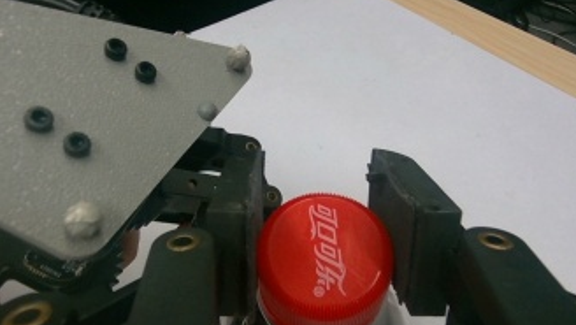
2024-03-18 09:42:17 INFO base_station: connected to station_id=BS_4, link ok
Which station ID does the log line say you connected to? The log line gives the station ID as BS_4.
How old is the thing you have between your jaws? I can't tell its age from the photo.
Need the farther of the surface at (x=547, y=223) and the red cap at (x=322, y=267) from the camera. The surface at (x=547, y=223).
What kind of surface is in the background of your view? A plain, pale, flat surface
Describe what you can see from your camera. I see a red cap with white lettering between the two dark jaws of my gripper. A grey plate with screws and dark round fittings is at the upper left. Behind them is a pale flat surface, with a strip of light wood at the upper right.
